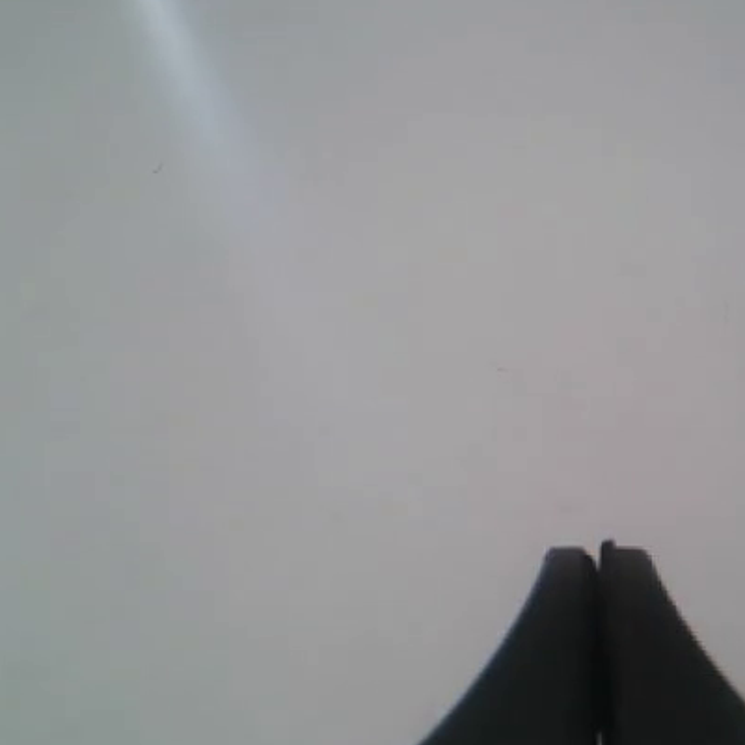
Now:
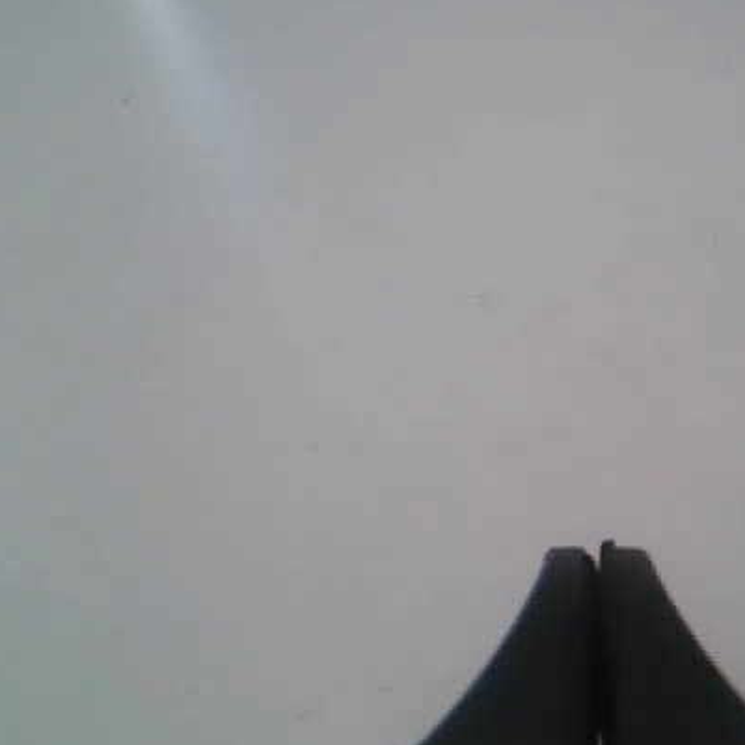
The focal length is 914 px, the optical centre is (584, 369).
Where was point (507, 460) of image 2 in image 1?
[523, 539]
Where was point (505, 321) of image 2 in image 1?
[522, 397]
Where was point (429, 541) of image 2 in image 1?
[446, 619]
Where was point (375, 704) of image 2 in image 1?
out of view
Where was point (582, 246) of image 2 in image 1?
[597, 323]
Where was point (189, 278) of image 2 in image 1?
[217, 351]
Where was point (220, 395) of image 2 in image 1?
[246, 469]
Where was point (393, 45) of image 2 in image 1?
[417, 121]
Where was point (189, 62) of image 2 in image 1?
[220, 136]
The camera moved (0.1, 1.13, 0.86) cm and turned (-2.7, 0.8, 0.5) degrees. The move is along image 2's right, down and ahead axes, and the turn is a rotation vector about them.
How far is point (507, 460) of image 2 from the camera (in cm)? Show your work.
In image 1: (523, 539)
Lens distortion: small
With the camera's turn undone = (523, 539) rotated by (2.7, -0.8, -0.5) degrees = (512, 496)
Disparity in y = 496 - 460 = 36 px
Pixels from centre = 496 - 369 = 127 px
Depth = (focal length × move down - pixels from centre × move ahead) / disparity = (914 × 1.13 - 127 × 0.86) / 36 = (1032.82 - 109.22) / 36 = 923.6 / 36 = 25.7 cm
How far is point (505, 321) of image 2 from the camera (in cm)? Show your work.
In image 1: (522, 397)
Lens distortion: small
With the camera's turn undone = (522, 397) rotated by (2.7, -0.8, -0.5) degrees = (509, 355)
Disparity in y = 355 - 321 = 34 px
Pixels from centre = 355 - 369 = -14 px
Depth = (focal length × move down - pixels from centre × move ahead) / disparity = (914 × 1.13 - (-14) × 0.86) / 34 = (1032.82 - (-12.04)) / 34 = 1044.86 / 34 = 30.7 cm
